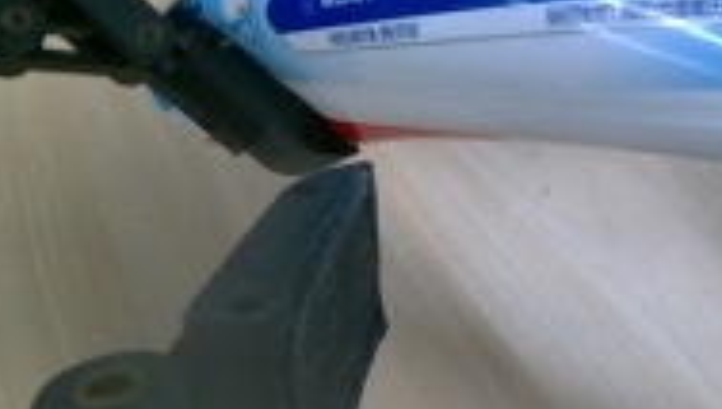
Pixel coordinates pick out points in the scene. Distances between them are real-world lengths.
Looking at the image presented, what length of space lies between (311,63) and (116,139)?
0.699 ft

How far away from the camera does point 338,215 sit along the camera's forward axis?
0.298ft

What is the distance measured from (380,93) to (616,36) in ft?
0.160

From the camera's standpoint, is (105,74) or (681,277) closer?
(105,74)

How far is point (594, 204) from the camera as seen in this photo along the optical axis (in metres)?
0.239

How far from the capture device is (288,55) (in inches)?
6.00

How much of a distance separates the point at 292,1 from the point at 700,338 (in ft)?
0.438

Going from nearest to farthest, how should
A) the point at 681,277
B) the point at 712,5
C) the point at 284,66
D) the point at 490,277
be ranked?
the point at 712,5 → the point at 284,66 → the point at 681,277 → the point at 490,277

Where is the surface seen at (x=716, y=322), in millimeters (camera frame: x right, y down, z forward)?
(92, 31, 203)

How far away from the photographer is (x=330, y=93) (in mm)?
151

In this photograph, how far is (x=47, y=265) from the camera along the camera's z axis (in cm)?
31.8

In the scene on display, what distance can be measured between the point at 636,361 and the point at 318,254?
14.9 centimetres

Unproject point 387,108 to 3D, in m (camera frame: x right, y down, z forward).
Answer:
(0.005, -0.016, 0.140)

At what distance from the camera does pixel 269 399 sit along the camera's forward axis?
0.073 meters

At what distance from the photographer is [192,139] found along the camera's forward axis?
327mm

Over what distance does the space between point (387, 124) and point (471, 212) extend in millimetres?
109

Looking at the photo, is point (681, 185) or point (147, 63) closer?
point (147, 63)

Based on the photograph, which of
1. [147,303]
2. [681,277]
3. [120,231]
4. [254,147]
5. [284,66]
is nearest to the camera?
[284,66]

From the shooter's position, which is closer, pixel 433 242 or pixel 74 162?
pixel 433 242

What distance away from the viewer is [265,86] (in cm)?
17.2

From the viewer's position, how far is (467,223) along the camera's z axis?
25.3cm

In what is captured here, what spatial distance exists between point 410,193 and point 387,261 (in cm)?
2.5

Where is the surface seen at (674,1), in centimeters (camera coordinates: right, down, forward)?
(3.6, -2.3, 9.0)
